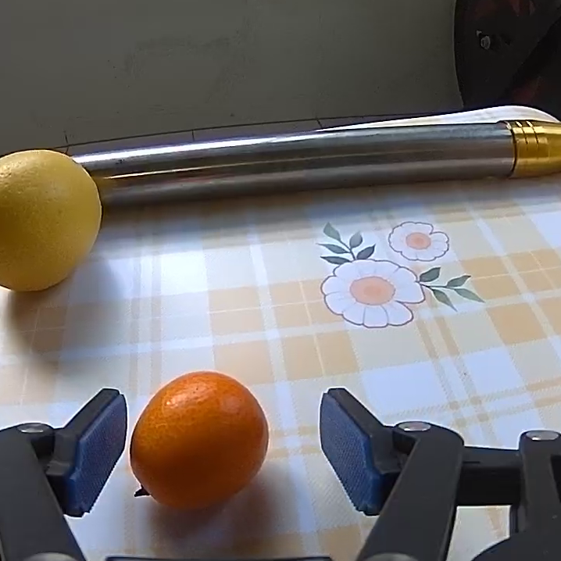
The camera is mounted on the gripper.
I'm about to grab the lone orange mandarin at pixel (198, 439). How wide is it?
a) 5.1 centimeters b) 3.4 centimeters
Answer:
b
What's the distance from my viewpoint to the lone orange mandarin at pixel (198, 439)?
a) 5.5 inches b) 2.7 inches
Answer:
a
